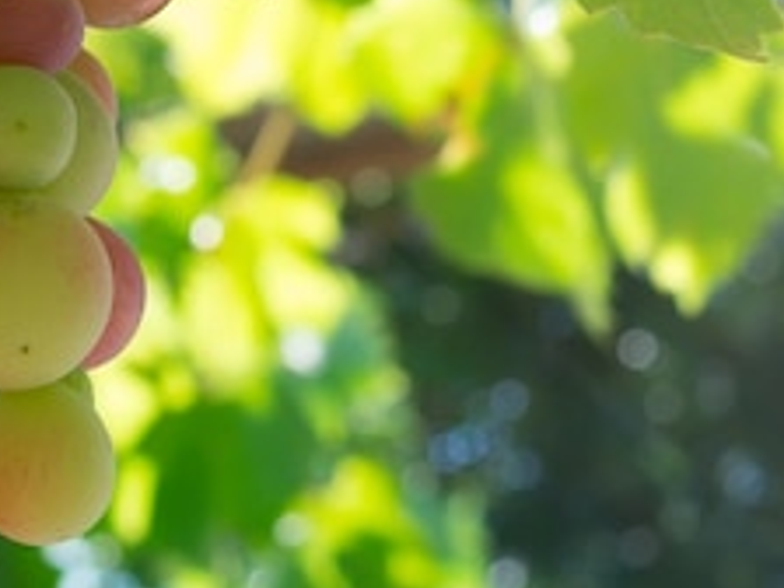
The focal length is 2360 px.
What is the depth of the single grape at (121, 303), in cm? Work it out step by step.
Edge pixels: (101, 222), (94, 369)
Real size ≈ 2.0 cm
Apparent size = sqrt((101 - 94)^2 + (369 - 222)^2) = 147 px
Distance = focal length * real size / apparent size = 2360 * 2.0 / 147 = 32.1 cm
